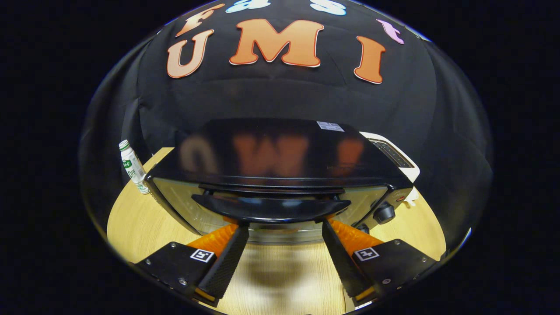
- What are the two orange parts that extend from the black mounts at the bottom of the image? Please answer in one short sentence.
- They are the fingers of the gripper.
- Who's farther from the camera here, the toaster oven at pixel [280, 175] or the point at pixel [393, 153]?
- The point at pixel [393, 153]
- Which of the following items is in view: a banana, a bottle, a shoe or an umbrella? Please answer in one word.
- Bottle
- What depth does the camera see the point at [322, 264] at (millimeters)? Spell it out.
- One hundred ninety-seven millimetres
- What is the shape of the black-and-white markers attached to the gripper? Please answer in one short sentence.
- The markers are square.
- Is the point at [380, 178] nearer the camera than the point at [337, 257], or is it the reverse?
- The point at [337, 257]
